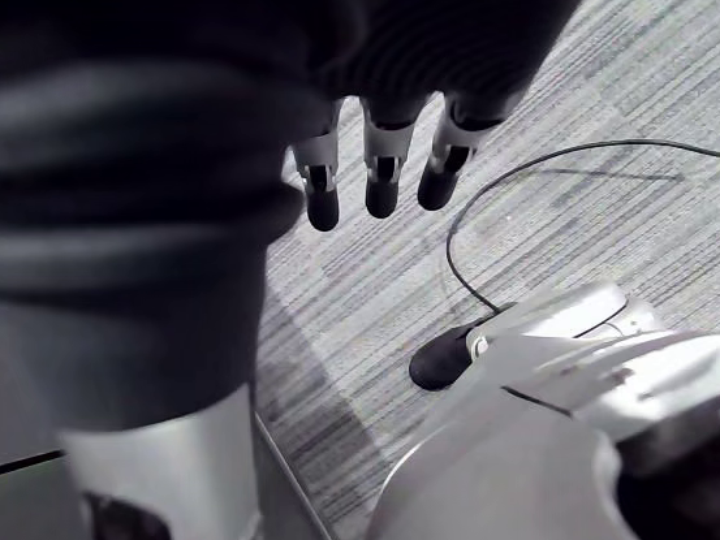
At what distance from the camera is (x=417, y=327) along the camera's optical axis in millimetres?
602

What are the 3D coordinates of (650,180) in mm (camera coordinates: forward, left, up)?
(555, -374, 115)

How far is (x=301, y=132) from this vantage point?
0.065 metres

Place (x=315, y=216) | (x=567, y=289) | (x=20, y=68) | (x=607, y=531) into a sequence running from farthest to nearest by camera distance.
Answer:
(x=567, y=289) > (x=315, y=216) > (x=607, y=531) > (x=20, y=68)

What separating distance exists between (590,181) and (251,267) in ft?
2.029

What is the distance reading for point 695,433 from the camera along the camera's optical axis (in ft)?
0.275

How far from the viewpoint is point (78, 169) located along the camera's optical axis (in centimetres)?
4.2

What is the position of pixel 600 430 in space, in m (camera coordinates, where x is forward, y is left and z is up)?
(0.096, -0.057, -0.038)

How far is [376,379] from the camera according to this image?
1.984ft

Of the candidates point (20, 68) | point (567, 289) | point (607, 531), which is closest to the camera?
point (20, 68)

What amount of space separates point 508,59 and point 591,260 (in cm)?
55.9

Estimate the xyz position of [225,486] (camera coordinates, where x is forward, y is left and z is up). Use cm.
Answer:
(6.7, 2.4, -3.9)

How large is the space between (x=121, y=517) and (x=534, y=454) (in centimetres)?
9.0

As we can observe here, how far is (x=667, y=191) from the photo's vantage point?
21.55 inches

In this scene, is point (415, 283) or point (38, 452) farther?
point (415, 283)

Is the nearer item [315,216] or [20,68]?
[20,68]

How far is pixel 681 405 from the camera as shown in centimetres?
9.4

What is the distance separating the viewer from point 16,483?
0.163m

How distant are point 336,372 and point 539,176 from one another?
0.415 meters

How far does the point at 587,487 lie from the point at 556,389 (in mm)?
57

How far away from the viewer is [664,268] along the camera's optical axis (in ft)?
1.753

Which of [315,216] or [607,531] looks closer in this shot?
[607,531]

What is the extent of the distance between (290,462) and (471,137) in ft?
2.052
